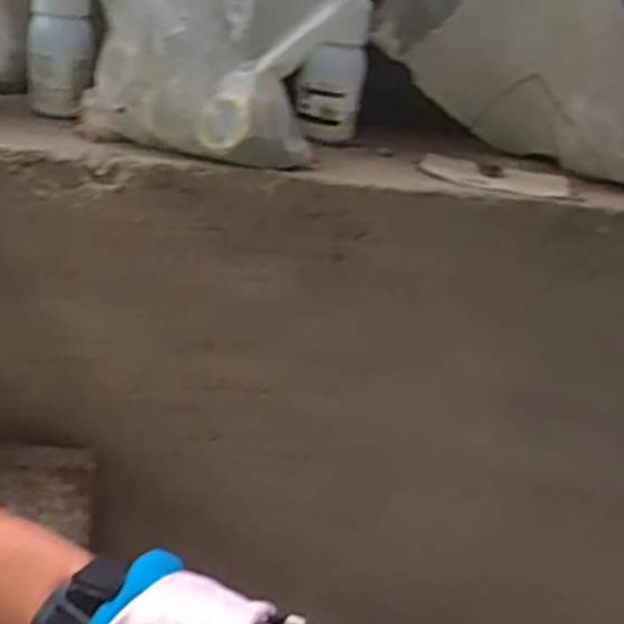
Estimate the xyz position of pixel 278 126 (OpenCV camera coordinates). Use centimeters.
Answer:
(-2.0, -9.2, 42.1)

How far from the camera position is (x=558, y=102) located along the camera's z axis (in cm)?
48.9

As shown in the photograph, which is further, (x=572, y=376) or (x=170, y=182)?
(x=572, y=376)

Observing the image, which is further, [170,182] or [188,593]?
[170,182]

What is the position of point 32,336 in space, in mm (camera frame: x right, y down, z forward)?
(-161, 13, 436)

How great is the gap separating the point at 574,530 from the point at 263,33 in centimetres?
42.6

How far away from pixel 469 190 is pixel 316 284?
3.69 inches

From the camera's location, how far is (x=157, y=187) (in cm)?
41.2

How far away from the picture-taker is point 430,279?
47.8cm

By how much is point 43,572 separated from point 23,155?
8.33 inches

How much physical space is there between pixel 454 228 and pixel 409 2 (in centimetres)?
14.8

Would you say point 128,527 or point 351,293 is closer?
point 351,293

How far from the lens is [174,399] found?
1.554ft

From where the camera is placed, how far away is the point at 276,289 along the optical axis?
448mm

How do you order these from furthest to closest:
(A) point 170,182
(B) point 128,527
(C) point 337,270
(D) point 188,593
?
(B) point 128,527, (C) point 337,270, (A) point 170,182, (D) point 188,593

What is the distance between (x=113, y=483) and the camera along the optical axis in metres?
0.50

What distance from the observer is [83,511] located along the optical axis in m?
0.46

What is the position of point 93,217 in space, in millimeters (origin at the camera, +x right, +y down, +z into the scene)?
(-116, -49, 413)

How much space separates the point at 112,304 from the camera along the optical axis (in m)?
0.44

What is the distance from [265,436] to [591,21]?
28.2 centimetres

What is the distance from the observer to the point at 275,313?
17.91 inches

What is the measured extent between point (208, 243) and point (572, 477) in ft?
1.08

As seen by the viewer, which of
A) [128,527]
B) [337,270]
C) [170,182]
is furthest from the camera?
[128,527]
